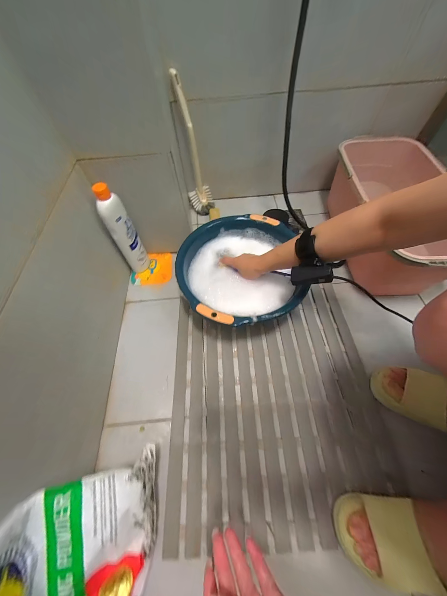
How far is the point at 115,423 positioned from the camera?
1.465 ft

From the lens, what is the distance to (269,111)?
2.081 ft

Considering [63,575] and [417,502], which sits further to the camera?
[417,502]

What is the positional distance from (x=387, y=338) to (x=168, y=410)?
21.78 inches

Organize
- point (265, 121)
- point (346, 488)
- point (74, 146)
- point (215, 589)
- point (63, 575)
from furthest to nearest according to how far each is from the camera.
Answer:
point (265, 121) > point (74, 146) > point (346, 488) > point (63, 575) > point (215, 589)

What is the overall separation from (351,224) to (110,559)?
0.642 metres

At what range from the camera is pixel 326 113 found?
64.2cm

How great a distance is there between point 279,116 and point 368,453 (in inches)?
35.91

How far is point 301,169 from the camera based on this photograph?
0.788 meters

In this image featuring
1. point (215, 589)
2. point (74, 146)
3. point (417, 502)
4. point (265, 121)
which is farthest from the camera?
point (265, 121)

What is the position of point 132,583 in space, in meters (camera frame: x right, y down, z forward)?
(-0.138, 0.432, 0.319)

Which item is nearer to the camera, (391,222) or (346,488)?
(391,222)

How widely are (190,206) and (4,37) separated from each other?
1.741 feet

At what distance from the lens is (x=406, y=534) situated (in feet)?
1.040

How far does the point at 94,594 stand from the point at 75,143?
2.538 ft

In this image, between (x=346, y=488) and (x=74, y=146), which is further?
(x=74, y=146)

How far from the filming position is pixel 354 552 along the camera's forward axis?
1.092 feet

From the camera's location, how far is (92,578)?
31.7 cm

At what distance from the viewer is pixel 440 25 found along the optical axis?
0.504 metres

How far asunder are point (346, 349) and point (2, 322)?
73.5 cm

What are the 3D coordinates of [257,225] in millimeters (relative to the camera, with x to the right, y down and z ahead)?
(97, -208, 604)

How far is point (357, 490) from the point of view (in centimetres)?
38.5

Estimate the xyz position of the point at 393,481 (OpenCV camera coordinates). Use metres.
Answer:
(0.320, 0.345, 0.396)
